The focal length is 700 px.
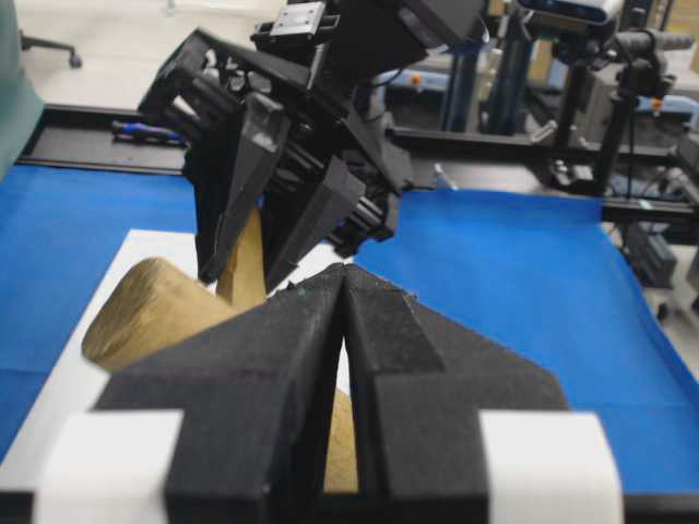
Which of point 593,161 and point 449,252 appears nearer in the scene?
point 449,252

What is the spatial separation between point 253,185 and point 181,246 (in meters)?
0.420

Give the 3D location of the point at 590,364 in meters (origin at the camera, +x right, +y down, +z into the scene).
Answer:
(0.038, 0.016, 0.105)

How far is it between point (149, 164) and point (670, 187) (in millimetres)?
659

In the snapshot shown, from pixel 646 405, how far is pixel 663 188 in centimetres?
89.5

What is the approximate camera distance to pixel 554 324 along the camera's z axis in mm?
119

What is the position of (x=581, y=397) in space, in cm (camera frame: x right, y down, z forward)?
(3.8, 2.2, 10.9)

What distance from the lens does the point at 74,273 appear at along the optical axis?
24.99 inches

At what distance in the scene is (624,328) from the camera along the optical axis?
0.375 feet

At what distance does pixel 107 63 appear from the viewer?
10.103 ft

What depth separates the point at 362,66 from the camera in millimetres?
353

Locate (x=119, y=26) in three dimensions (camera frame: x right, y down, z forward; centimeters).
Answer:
(-111.1, -118.2, 354.0)

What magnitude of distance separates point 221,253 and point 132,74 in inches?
115.70

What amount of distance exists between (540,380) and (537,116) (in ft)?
9.132

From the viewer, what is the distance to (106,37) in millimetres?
3385

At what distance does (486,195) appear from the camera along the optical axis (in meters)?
0.821

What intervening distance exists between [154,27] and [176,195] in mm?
3104

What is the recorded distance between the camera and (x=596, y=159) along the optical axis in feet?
2.962

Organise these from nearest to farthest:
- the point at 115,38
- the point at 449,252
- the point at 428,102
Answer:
the point at 449,252
the point at 428,102
the point at 115,38

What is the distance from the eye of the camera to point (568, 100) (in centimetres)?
95.2

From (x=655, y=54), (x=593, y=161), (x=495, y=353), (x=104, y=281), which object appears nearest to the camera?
(x=495, y=353)

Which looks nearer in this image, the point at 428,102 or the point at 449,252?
the point at 449,252
